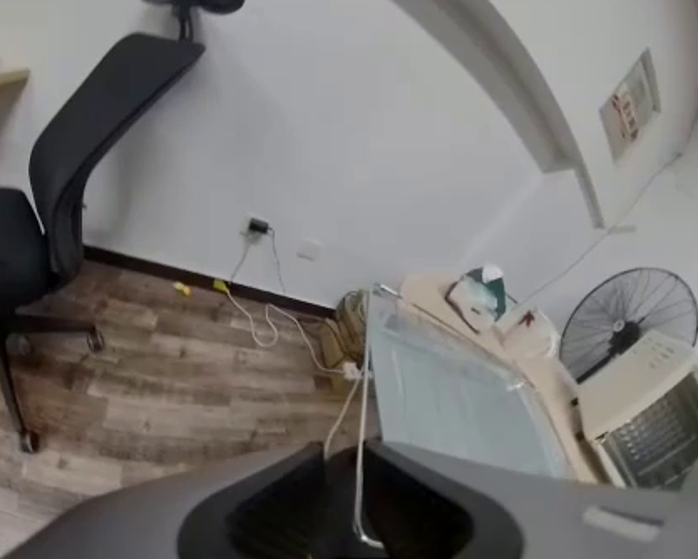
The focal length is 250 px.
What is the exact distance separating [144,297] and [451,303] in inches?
43.81

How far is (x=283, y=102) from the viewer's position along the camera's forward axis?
73.8cm

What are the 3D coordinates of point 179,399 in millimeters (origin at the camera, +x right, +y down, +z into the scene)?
(-563, 375, 674)

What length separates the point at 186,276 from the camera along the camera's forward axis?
1022 millimetres

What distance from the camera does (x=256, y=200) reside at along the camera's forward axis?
92.2 cm

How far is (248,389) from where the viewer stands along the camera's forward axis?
84.1 centimetres

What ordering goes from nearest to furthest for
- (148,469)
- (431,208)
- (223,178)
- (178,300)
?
1. (148,469)
2. (223,178)
3. (178,300)
4. (431,208)

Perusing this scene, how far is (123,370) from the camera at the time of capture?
2.057 ft

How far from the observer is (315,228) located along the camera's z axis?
41.51 inches

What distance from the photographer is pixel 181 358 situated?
78.3cm

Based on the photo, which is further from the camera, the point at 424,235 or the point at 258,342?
the point at 424,235

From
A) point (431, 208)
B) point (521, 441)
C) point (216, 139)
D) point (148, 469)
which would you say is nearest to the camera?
point (521, 441)

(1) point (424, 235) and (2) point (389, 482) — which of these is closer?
(2) point (389, 482)

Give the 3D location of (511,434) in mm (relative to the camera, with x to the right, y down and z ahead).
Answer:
(181, 164, 214)

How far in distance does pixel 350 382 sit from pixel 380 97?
110.4 cm

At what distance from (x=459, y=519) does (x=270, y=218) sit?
1040mm

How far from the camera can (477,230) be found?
1255mm

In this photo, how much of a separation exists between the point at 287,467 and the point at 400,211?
1.117 metres

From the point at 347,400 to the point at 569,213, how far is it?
1.597 meters

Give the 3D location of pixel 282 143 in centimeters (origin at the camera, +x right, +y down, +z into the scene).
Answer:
(-22.4, -47.1, 81.9)

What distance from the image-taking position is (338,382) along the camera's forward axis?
3.450 feet

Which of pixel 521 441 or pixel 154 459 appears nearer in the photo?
pixel 521 441

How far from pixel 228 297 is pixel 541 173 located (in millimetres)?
1666
